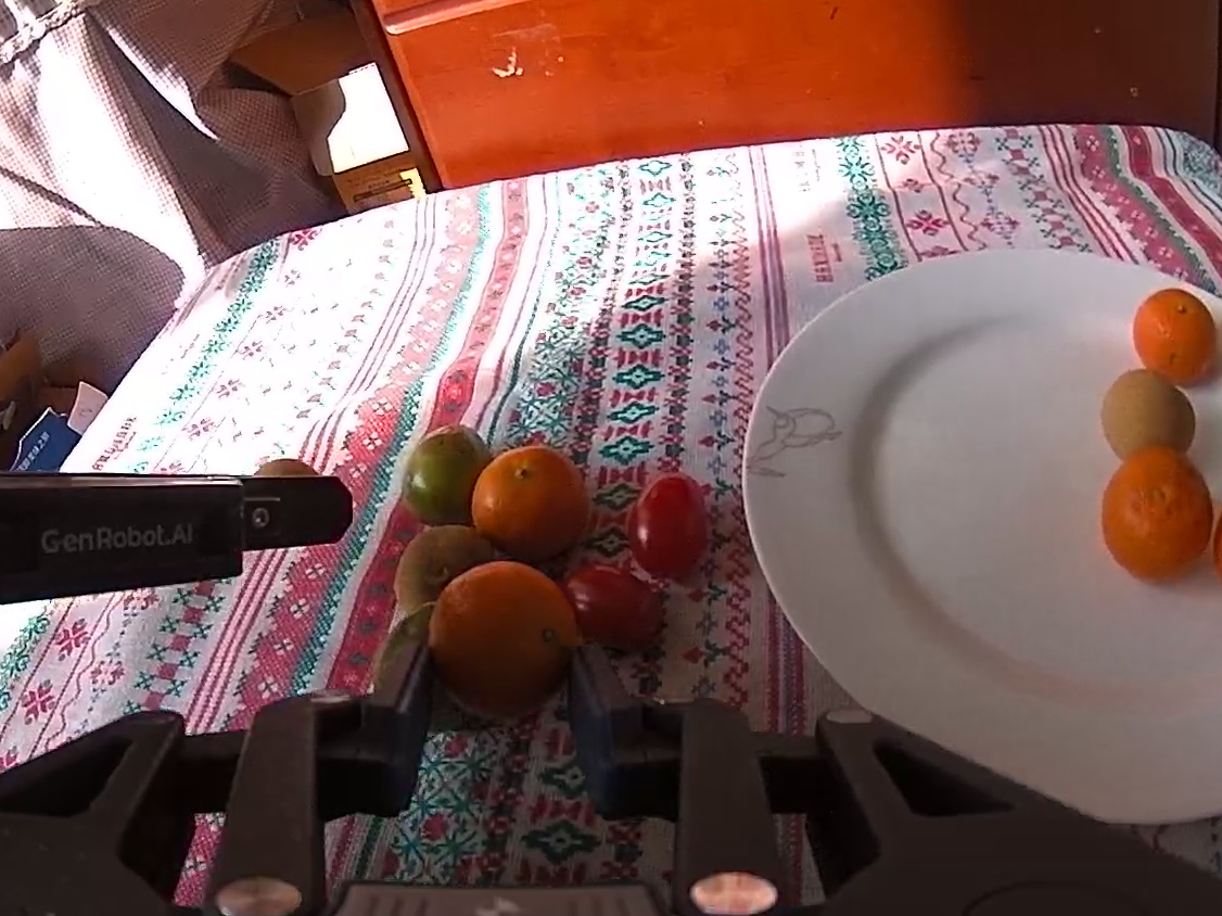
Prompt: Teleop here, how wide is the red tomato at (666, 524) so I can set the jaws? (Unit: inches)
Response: 0.8

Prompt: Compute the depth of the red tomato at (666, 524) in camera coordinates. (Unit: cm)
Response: 20.7

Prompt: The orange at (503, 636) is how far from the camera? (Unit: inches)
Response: 5.3

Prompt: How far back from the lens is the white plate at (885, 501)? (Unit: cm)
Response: 19.9

